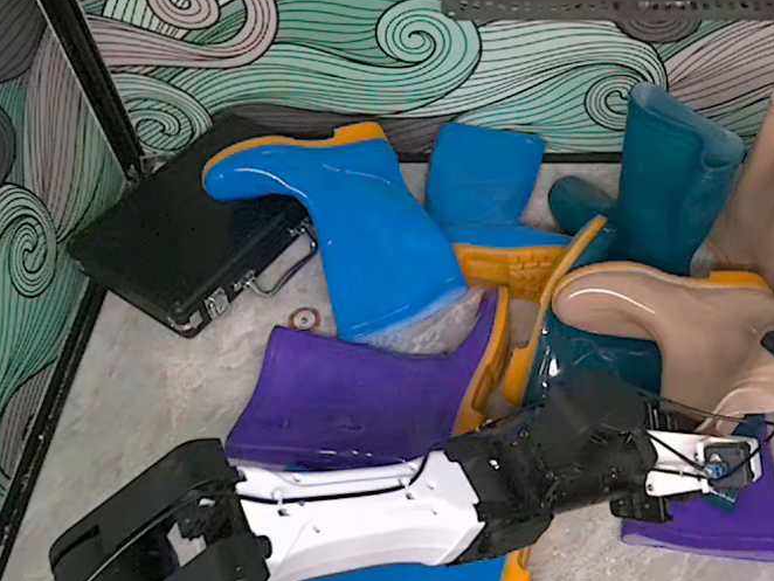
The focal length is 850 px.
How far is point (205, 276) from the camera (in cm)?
103.2
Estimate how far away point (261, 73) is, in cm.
115.4
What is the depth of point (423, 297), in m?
1.024
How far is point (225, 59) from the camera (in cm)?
116.5
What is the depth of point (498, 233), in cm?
107.7
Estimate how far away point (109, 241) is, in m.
1.082
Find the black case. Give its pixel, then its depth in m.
(187, 253), 1.081 m
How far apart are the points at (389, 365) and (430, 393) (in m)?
0.085
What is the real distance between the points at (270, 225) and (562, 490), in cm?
58.6
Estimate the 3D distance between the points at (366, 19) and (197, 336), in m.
0.456
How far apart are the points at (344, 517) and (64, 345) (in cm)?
74.1
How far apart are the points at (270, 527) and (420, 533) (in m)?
0.117
